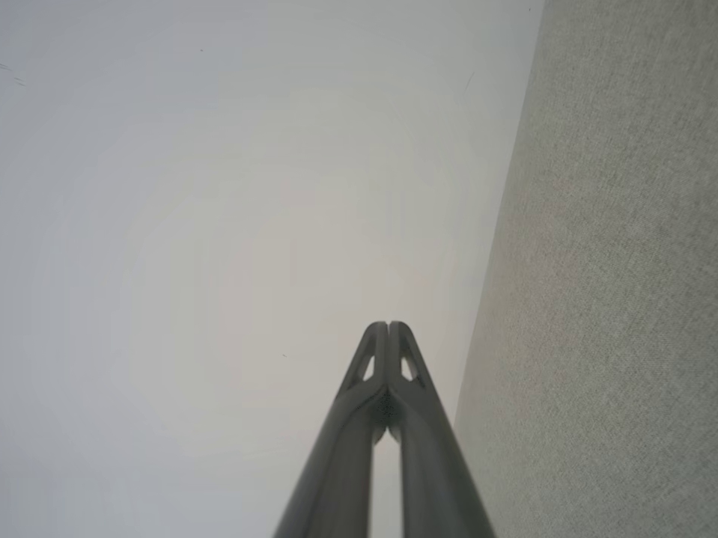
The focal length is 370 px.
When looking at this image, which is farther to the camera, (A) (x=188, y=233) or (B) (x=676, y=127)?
(A) (x=188, y=233)

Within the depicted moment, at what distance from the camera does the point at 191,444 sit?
28.26 inches

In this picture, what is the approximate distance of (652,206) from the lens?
0.491ft

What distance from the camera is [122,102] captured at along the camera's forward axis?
0.516 m

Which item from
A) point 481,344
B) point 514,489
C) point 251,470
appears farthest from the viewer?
point 251,470

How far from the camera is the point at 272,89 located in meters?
0.523

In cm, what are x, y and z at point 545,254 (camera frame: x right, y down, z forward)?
(12.4, -1.0, 23.9)

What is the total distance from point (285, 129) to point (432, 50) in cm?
22.4

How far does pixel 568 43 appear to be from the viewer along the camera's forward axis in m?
0.225

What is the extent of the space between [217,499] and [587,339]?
85.7 centimetres

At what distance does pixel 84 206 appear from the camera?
564mm

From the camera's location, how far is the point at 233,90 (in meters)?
0.521

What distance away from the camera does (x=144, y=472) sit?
743 mm

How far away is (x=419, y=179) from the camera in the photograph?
0.562 metres

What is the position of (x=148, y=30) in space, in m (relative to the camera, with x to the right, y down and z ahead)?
(-0.259, -0.295, 0.487)

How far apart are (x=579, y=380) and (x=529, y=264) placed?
9.4 cm

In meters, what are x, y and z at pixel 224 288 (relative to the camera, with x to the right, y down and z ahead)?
(-0.212, 0.031, 0.602)

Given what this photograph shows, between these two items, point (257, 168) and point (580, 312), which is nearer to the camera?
point (580, 312)

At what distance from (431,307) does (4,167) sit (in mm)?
649

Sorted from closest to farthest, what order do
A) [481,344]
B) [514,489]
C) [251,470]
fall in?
[514,489] → [481,344] → [251,470]

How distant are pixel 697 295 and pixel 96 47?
0.645 meters

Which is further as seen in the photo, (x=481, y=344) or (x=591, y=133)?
(x=481, y=344)

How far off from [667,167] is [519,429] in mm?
206
